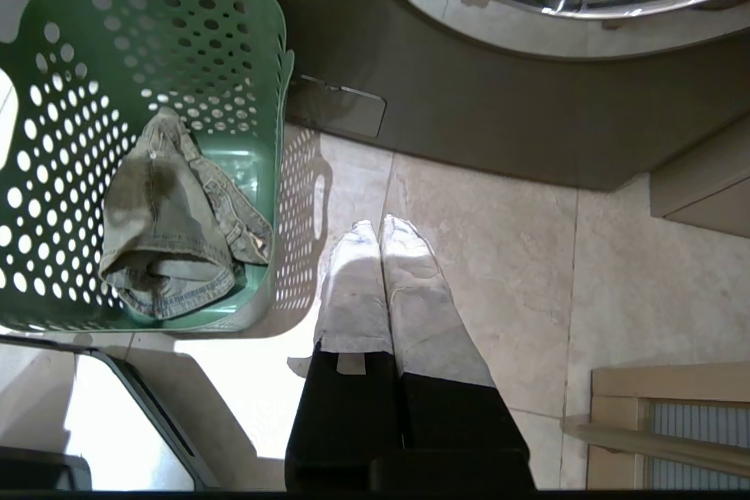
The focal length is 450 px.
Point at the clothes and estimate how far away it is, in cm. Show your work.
Location: (173, 228)
Opposite edges: (117, 169), (224, 297)
Span in the image = √((224 - 117)² + (297 - 169)²) = 167 px
True span ≈ 22.5 cm
Distance from the camera = focal length × true span / span in the image = 450 × 22.5 / 167 = 60.6 cm
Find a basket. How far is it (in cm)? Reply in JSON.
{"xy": [55, 228], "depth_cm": 49.4}
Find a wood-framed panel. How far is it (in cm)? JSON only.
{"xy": [694, 417], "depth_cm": 49.7}
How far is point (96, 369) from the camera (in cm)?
41.1
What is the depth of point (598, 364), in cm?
70.1
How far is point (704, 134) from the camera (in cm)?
57.4
